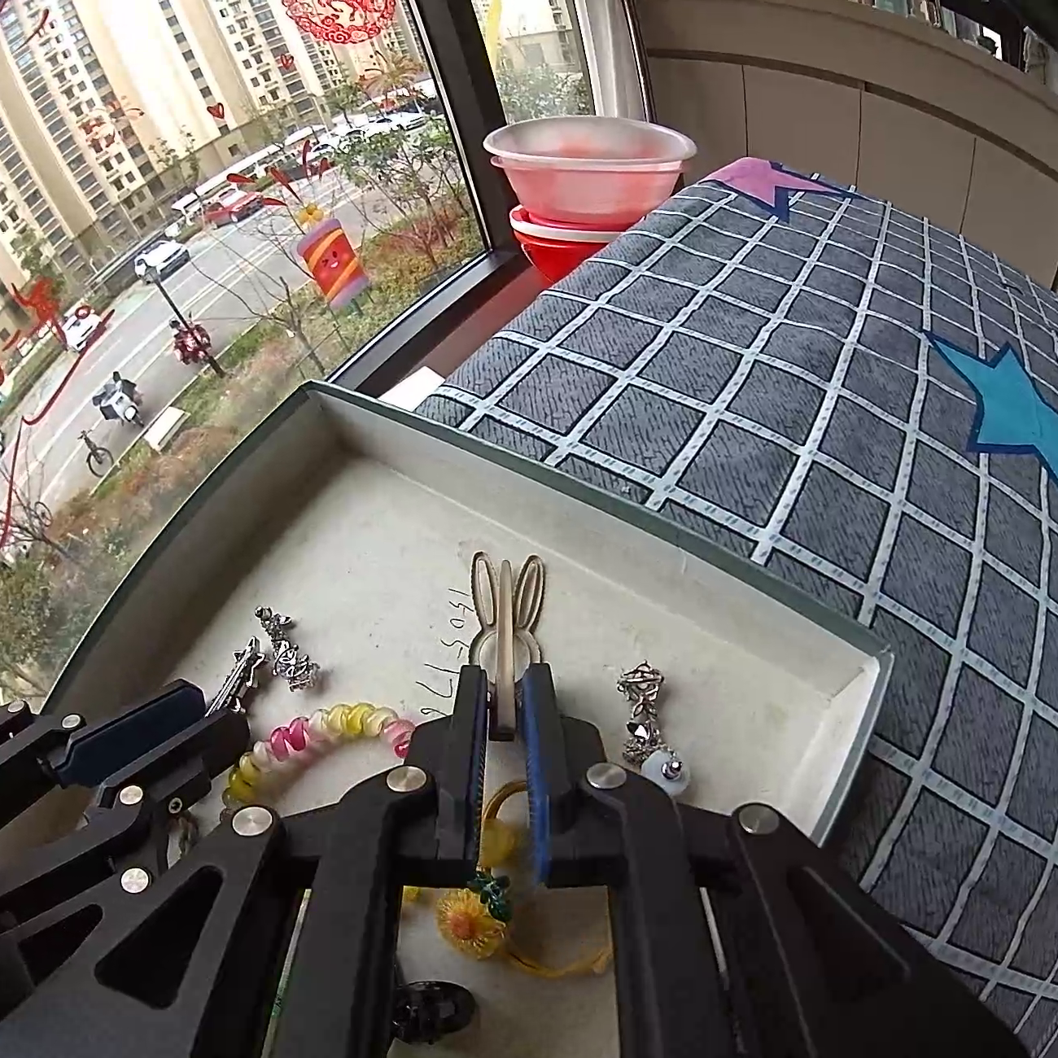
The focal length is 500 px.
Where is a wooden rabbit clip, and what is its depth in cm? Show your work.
Pixel: (505, 644)
Opposite edges: (470, 645), (540, 648)
Apparent size = sqrt((540 - 470)**2 + (648 - 645)**2) = 70 px
Actual size ~ 2.0 cm
Depth = focal length * actual size / apparent size = 500 * 2.0 / 70 = 14.3 cm
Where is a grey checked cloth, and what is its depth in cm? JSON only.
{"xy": [736, 369], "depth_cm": 18.2}
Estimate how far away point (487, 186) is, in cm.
89.2
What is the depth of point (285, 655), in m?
0.148
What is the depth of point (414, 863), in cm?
6.6
